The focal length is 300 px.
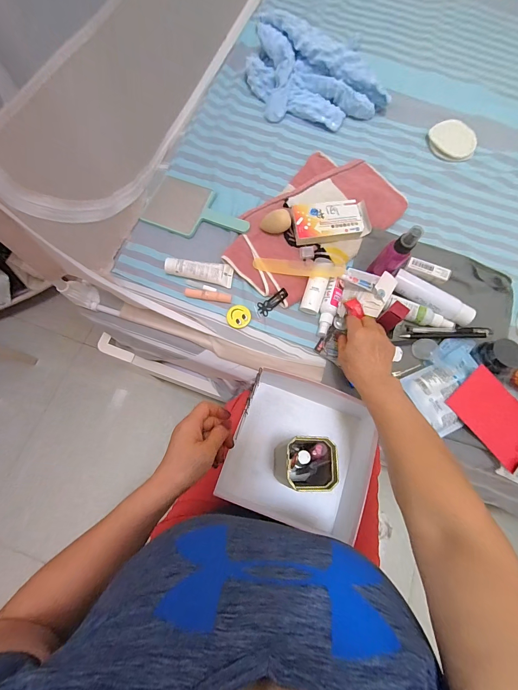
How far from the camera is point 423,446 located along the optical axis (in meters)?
0.332

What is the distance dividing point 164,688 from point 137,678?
0.056ft

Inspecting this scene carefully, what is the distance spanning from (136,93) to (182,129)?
13.1cm

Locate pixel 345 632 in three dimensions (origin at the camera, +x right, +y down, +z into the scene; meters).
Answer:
(0.061, 0.203, 0.212)

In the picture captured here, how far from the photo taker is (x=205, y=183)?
2.023ft

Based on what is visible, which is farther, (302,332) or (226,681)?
(302,332)

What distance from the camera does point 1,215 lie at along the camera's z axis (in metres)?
0.358

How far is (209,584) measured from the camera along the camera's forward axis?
23.5 centimetres

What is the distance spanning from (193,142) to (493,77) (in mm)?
745

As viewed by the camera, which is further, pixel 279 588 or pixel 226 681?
pixel 279 588

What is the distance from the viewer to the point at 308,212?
0.548 metres

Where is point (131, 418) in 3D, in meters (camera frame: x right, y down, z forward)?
(-0.431, 0.249, 1.022)

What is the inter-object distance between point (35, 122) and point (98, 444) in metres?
0.908

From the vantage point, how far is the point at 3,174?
1.168ft

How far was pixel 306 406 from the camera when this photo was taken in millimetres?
541

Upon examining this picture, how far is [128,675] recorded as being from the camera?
175 mm

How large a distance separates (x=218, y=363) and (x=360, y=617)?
41.3cm

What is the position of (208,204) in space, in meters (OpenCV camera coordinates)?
(-0.101, -0.280, 0.601)

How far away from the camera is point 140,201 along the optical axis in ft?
2.069

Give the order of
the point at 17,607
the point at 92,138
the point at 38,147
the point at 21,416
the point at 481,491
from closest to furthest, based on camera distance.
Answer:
the point at 17,607, the point at 38,147, the point at 92,138, the point at 481,491, the point at 21,416

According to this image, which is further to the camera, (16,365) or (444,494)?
(16,365)

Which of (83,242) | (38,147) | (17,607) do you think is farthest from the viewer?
(83,242)

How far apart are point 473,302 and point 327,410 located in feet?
1.069
